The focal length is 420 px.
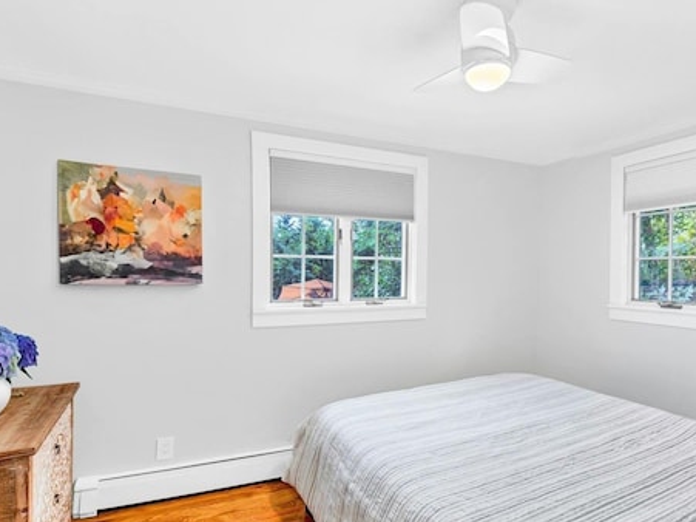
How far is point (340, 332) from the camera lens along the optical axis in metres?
2.88

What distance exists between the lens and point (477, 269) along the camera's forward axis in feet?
11.4

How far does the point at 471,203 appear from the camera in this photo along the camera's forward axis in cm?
344

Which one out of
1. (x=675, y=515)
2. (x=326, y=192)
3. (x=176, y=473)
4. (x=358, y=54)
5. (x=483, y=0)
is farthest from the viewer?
(x=326, y=192)

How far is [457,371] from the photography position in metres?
3.36

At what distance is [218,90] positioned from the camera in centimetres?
230

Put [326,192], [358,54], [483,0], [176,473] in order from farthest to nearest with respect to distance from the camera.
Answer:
[326,192]
[176,473]
[358,54]
[483,0]

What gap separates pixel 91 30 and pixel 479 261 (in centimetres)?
293

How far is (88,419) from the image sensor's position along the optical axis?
218 centimetres

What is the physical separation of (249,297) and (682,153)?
293 cm

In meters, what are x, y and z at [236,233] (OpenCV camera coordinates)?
(-0.69, -0.17, 2.56)

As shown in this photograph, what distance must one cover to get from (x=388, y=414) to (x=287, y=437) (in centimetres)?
98

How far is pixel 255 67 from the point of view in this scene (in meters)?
2.05

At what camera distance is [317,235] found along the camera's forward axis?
2.93m

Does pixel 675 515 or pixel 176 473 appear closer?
pixel 675 515

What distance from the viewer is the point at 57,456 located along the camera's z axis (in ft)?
5.36

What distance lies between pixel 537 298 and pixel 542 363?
56 centimetres

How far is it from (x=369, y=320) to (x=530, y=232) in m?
1.75

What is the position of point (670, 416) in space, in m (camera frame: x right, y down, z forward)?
(1.59, 0.77, 2.14)

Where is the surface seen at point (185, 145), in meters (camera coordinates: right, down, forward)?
(-0.96, -0.68, 2.42)

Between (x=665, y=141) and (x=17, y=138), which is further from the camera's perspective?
(x=665, y=141)

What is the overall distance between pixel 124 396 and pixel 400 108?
7.70 feet

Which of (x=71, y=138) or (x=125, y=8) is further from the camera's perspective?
(x=71, y=138)
